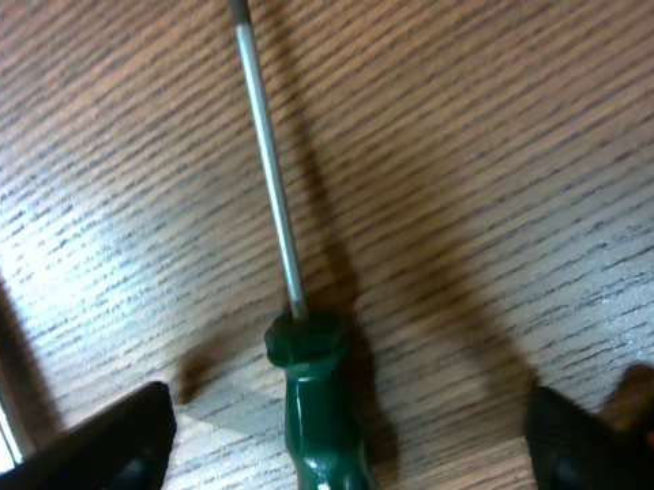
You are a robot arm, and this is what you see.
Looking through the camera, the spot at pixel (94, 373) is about 10.4 cm away.
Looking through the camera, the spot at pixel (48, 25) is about 8.4 cm away.
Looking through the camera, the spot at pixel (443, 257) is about 8.9 cm away.
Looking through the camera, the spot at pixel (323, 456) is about 8.6 cm away.
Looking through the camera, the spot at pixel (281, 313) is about 9.5 cm away.
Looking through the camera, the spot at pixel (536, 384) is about 9.5 cm away.
